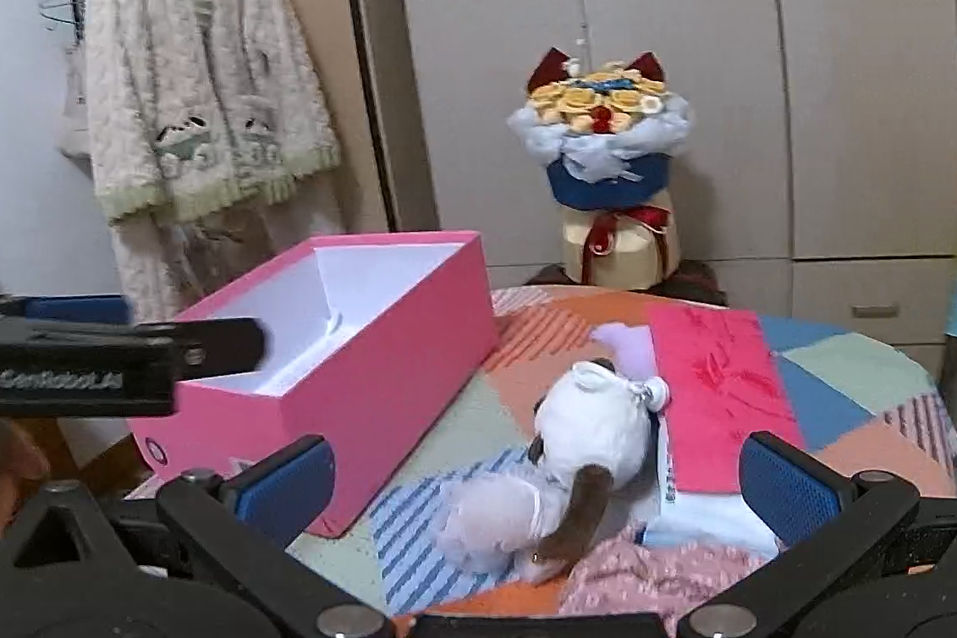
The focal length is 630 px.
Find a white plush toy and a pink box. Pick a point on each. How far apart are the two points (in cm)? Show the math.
White plush toy: pixel (537, 514), depth ≈ 32.5 cm
Pink box: pixel (378, 324), depth ≈ 42.2 cm
Offset across the image ≈ 14.6 cm
Depth offset = 42.2 - 32.5 = 9.7 cm
Straight-line distance = √(offset across the image² + depth offset²) = √(14.6² + 9.7²) = 17.5 cm
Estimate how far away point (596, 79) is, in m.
0.93
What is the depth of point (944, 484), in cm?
34.8
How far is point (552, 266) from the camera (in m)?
1.23
